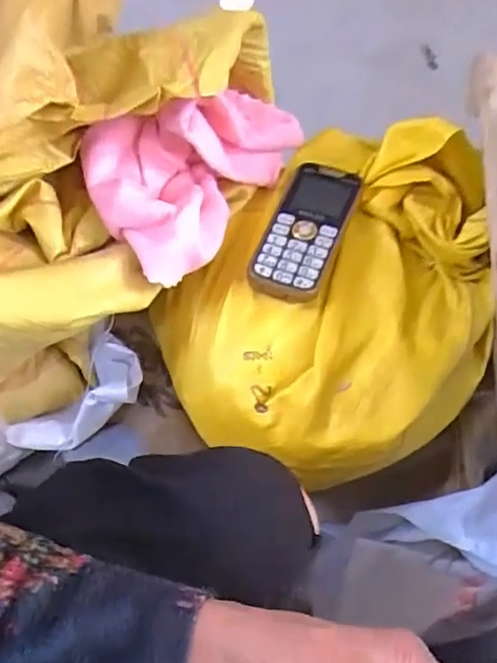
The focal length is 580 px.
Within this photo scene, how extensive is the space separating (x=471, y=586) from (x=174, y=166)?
450 mm

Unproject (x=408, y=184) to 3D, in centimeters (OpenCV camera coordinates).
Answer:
(12.6, -11.3, 53.9)

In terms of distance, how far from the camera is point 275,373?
0.465 m

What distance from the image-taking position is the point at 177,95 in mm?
446

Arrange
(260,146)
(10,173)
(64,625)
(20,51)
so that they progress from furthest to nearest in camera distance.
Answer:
(260,146) → (10,173) → (20,51) → (64,625)

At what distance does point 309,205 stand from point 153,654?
372mm

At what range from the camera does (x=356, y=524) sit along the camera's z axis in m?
0.579

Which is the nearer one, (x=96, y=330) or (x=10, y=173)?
(x=10, y=173)

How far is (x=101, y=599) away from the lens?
0.263 m

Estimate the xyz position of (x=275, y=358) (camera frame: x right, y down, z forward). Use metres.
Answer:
(0.019, 0.025, 0.470)

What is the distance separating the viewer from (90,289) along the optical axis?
0.448 metres

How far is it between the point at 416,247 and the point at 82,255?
286mm

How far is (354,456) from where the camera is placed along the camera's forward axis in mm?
467

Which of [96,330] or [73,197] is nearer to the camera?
[73,197]

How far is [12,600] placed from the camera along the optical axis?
0.264 metres

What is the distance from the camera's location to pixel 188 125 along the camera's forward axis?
467 millimetres

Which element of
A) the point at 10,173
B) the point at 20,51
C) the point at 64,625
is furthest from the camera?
the point at 10,173

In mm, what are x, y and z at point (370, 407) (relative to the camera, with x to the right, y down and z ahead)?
(89, 61, 453)

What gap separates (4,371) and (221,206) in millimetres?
232

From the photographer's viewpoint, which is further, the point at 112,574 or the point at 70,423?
the point at 70,423

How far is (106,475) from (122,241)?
0.203m

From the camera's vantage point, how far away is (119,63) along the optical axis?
479 millimetres

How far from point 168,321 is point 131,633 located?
0.303 metres
